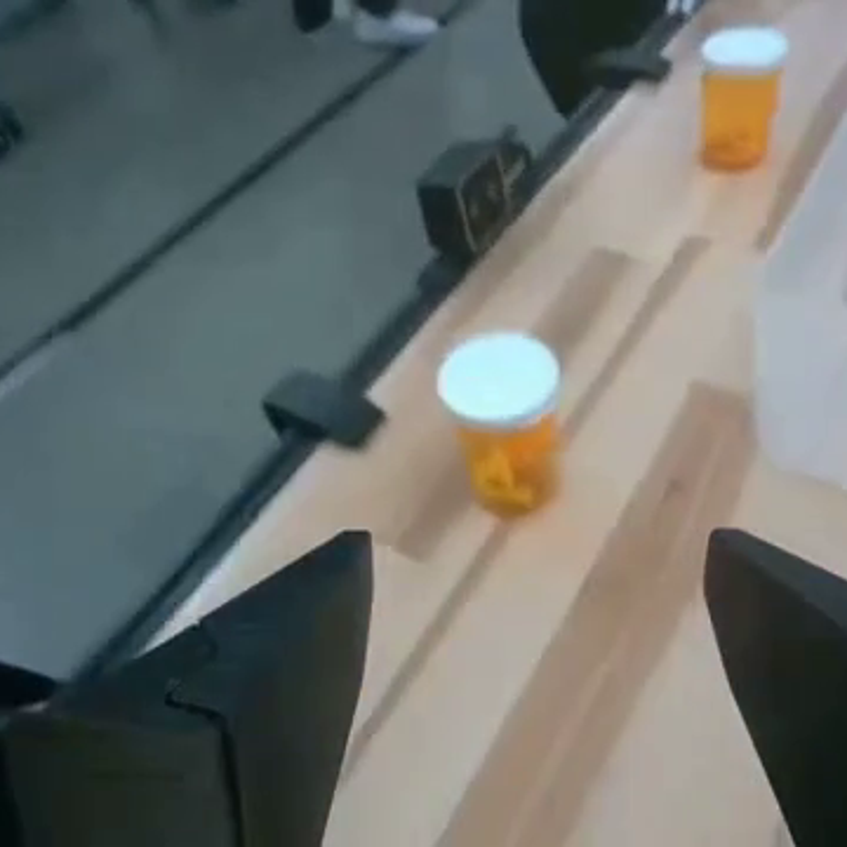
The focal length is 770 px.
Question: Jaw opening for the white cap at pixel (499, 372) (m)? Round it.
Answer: 0.04

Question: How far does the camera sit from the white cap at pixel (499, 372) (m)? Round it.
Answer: 0.28

